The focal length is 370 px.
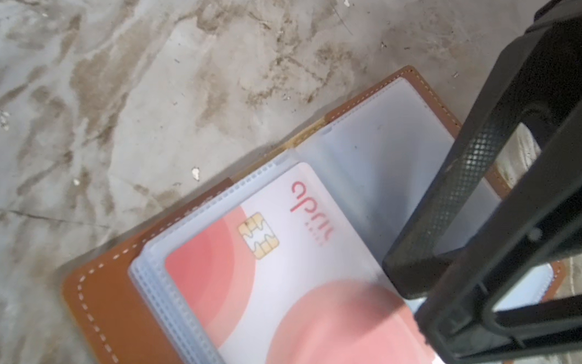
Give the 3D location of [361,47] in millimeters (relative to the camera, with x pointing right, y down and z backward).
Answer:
(30, -54, -171)

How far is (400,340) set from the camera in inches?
4.45

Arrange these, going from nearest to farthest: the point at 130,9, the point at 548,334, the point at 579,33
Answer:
1. the point at 548,334
2. the point at 579,33
3. the point at 130,9

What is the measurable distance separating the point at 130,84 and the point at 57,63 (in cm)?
2.3

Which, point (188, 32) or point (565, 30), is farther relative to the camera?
point (188, 32)

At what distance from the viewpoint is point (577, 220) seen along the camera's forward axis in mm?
77

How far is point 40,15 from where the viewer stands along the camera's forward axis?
0.400 ft

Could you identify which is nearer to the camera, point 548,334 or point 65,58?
point 548,334

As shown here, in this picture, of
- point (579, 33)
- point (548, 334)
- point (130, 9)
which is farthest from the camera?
point (130, 9)

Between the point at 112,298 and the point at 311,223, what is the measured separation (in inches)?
2.39

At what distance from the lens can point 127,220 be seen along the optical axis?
108 mm

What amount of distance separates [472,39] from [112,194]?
0.185 meters

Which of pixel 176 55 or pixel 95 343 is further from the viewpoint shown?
pixel 176 55

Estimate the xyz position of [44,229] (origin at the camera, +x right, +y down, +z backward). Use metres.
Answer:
(-0.071, 0.013, -0.099)

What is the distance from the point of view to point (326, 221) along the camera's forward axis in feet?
0.388

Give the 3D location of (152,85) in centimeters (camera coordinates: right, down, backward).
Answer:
(-4.9, -3.1, -12.8)

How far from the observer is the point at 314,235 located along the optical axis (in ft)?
0.378

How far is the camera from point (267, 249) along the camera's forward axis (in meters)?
0.109

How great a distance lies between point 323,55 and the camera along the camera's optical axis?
16.1cm

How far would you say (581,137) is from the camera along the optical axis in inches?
3.05

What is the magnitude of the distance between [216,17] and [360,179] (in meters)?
0.082

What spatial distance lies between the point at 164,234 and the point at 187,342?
2.8cm

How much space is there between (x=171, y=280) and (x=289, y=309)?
0.113 ft
